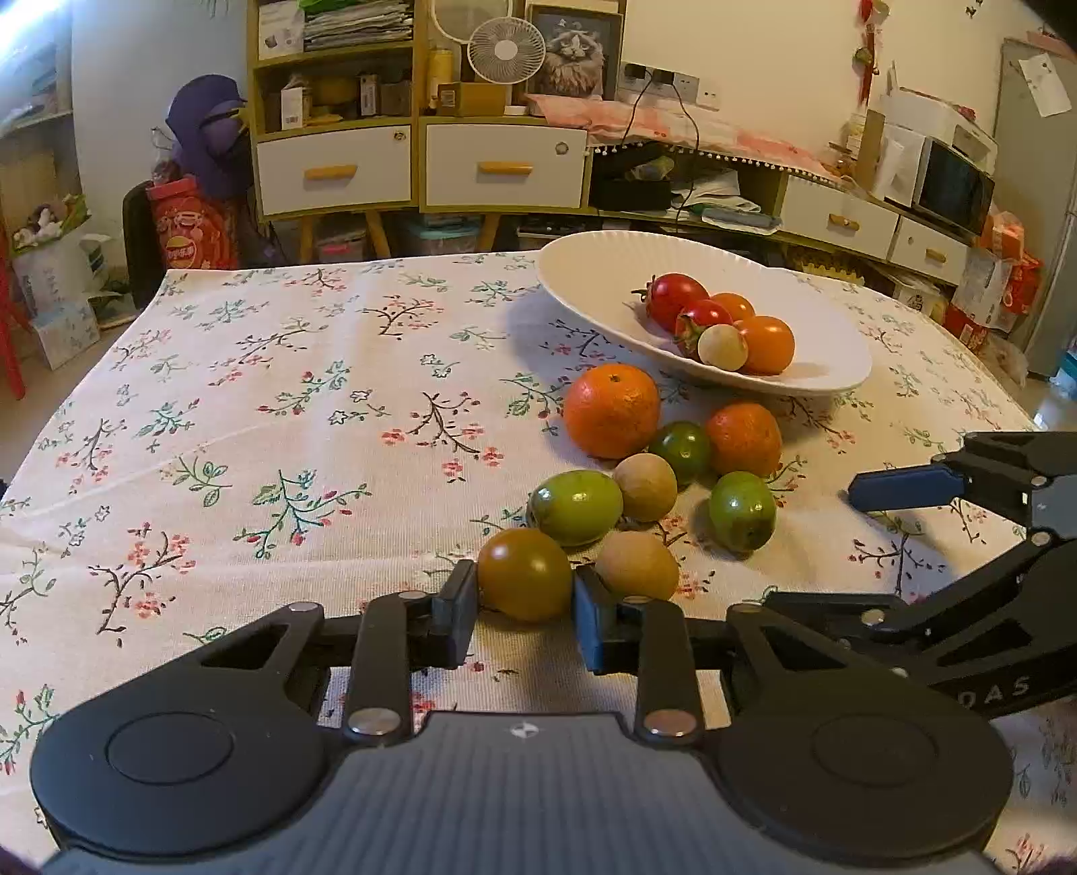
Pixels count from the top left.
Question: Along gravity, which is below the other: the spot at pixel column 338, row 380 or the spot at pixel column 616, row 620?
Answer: spot at pixel column 338, row 380

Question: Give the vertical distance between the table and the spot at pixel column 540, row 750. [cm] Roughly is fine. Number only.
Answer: 8

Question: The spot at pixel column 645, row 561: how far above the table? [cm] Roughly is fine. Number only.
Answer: 2

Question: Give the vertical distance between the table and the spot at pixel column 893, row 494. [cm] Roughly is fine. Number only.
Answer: 2

